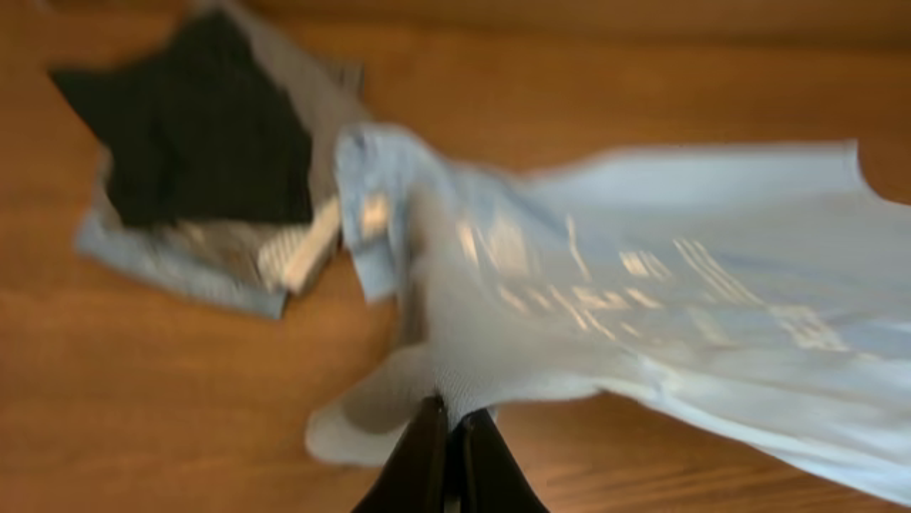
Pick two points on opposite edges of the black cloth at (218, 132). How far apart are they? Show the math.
Actual size: about 16.7 cm
Edge pixels: (113, 170), (291, 106)
Size in pixels = sqrt((291 - 113)^2 + (170 - 106)^2) = 189 px
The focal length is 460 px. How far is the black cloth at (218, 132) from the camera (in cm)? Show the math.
Depth = focal length * actual size / size in pixels = 460 * 16.7 / 189 = 40.6 cm
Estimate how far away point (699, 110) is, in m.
0.605
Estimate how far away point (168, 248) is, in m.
0.456
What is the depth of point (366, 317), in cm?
50.8
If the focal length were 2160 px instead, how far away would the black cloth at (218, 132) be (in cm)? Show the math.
Depth = focal length * actual size / size in pixels = 2160 * 16.7 / 189 = 190.9 cm
